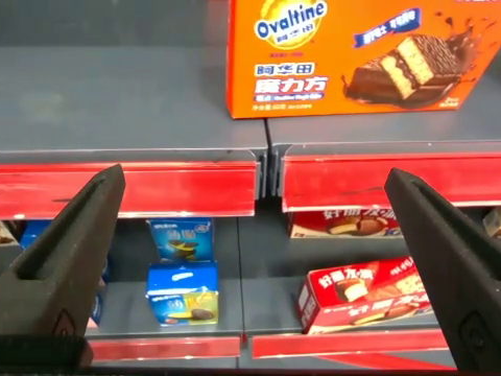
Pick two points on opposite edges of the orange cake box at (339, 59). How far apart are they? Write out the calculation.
Actual size ≈ 17.5 cm
Edge pixels: (228, 59), (492, 59)
Apparent size = 492 − 228 = 264 px
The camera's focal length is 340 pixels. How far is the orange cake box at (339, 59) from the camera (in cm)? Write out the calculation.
Distance from the camera = focal length × actual size ÷ apparent size = 340 × 17.5 ÷ 264 = 22.5 cm
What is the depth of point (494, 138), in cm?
23.4
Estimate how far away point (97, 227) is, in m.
0.099
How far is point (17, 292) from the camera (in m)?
0.073
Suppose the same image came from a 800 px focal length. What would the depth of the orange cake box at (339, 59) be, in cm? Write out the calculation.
Distance from the camera = focal length × actual size ÷ apparent size = 800 × 17.5 ÷ 264 = 53.0 cm
